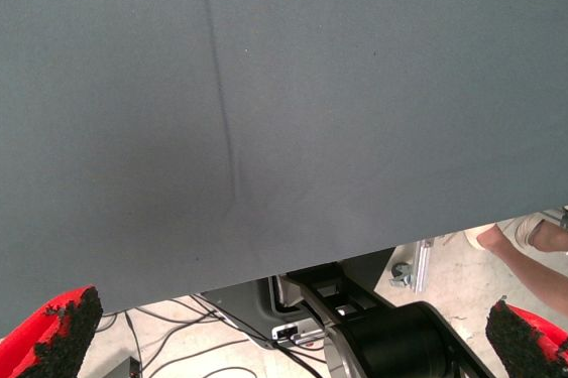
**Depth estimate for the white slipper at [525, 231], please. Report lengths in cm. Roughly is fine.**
Approx. 146 centimeters

